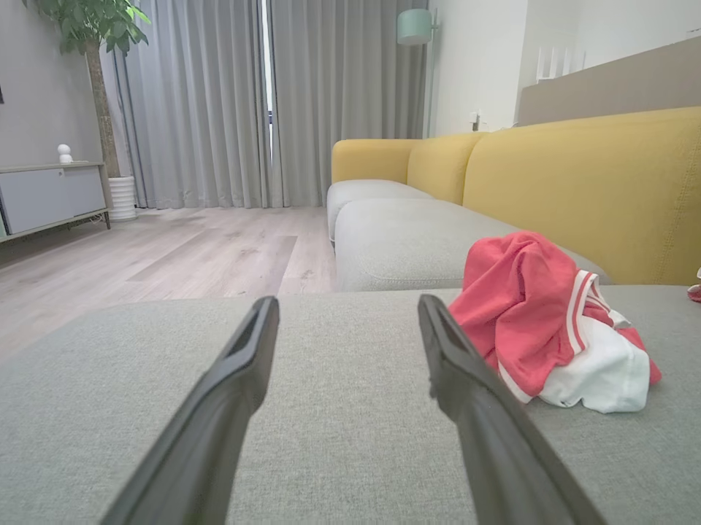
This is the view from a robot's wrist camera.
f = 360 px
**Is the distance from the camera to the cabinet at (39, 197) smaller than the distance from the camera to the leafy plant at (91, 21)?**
yep

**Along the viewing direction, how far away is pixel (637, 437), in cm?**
24.9

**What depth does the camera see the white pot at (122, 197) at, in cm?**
295.8

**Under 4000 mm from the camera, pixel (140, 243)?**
yep

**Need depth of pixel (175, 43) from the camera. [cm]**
337.0

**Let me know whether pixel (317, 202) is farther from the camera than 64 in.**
yep

